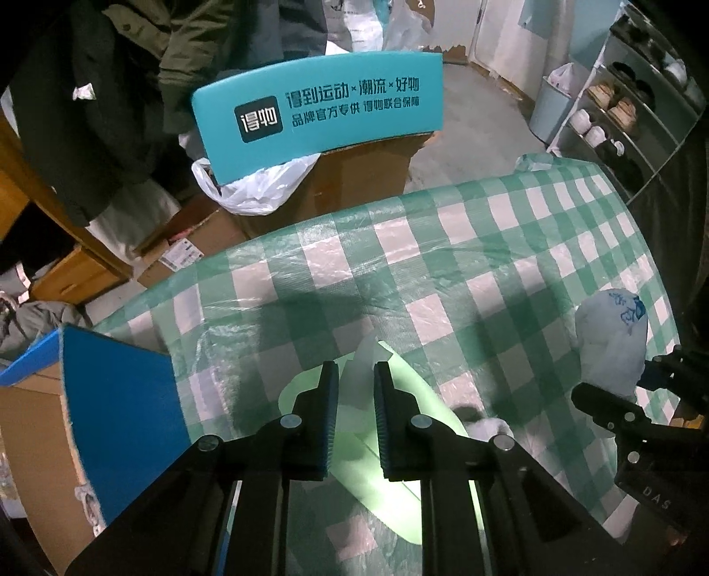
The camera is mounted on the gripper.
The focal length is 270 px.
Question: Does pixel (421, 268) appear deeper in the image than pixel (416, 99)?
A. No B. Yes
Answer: A.

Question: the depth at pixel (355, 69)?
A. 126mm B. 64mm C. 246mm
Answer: C.

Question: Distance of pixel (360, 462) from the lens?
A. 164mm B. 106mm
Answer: A.

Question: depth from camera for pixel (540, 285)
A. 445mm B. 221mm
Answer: B.

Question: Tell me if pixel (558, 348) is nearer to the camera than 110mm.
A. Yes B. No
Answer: B.

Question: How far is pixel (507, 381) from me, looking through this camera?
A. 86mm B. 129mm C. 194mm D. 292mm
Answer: C.

